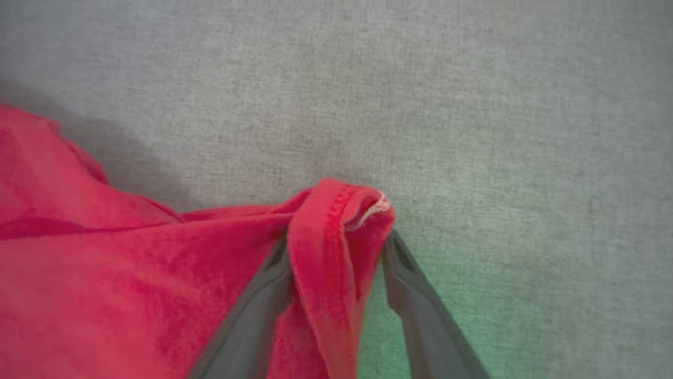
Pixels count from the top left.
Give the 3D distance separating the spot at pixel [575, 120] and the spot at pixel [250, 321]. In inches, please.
5.8
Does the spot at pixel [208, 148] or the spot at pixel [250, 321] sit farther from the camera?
spot at pixel [208, 148]
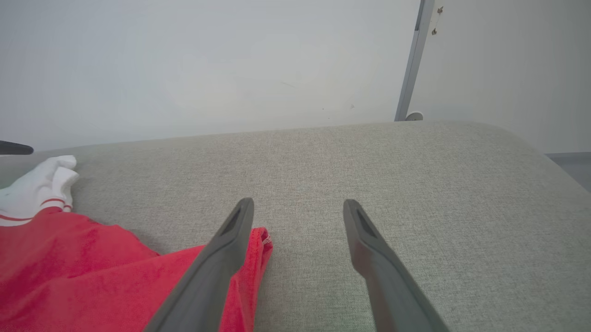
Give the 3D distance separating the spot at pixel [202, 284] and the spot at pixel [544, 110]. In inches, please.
36.5
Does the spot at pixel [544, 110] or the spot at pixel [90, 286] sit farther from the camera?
spot at pixel [544, 110]
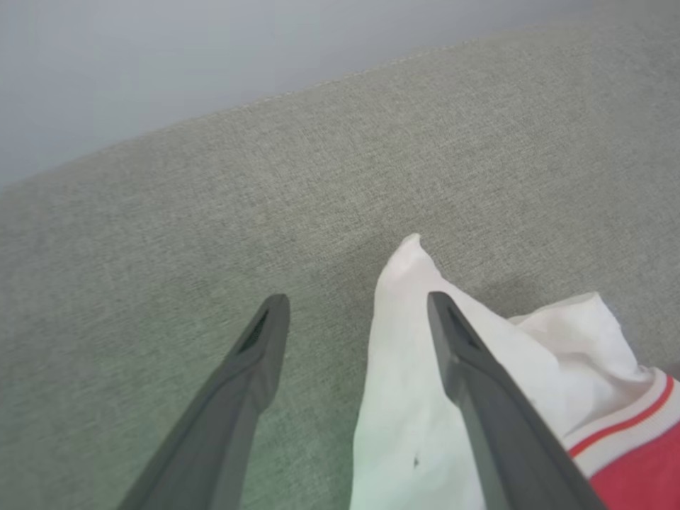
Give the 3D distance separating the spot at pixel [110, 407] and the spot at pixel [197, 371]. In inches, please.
1.5
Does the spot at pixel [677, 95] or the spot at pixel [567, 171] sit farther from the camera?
spot at pixel [677, 95]
